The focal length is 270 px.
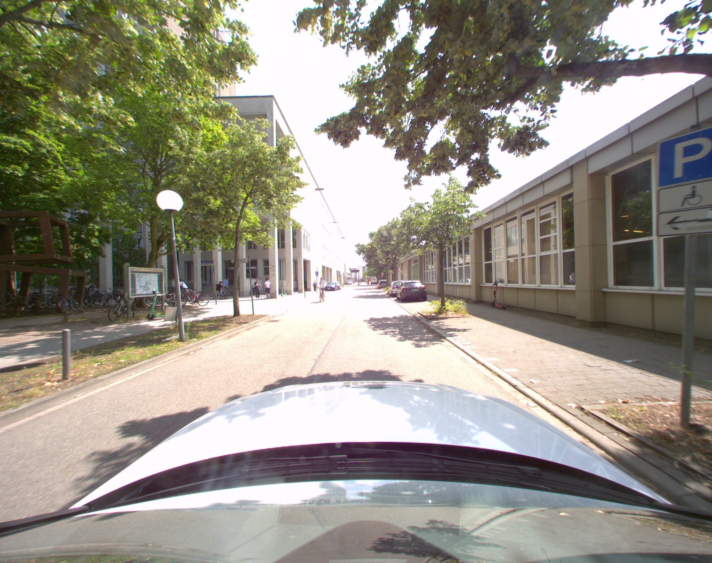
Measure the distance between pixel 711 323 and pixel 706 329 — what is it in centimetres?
13

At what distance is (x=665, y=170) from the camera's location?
246 cm

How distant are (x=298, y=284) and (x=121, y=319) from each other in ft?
110

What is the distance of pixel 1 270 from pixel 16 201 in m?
5.73

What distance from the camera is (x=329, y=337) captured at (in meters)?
7.29

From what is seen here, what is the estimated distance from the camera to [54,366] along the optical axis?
4788mm

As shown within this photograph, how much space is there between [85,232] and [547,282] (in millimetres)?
24080

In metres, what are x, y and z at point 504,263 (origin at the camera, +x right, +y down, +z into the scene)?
(6.73, -0.78, 12.51)

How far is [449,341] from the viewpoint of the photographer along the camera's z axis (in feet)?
22.2

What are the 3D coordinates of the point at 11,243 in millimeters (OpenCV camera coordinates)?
(-17221, -1786, 13131)

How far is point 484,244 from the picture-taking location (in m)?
14.8

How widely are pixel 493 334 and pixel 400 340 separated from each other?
2.42m

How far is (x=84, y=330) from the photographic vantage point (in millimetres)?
8437

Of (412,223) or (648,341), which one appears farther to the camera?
(412,223)

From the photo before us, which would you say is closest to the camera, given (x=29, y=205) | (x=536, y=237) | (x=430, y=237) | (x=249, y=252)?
(x=536, y=237)

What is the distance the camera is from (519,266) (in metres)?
11.4

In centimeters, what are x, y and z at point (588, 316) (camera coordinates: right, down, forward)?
(628, 98, 736)

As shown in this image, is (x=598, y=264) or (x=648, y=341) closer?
(x=648, y=341)

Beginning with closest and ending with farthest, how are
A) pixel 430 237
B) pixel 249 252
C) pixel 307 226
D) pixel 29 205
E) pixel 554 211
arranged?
pixel 554 211 < pixel 430 237 < pixel 29 205 < pixel 249 252 < pixel 307 226

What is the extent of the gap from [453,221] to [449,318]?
3.54m

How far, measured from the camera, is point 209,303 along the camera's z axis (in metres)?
18.4

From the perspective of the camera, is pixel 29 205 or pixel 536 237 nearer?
pixel 536 237

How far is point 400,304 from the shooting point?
1664cm
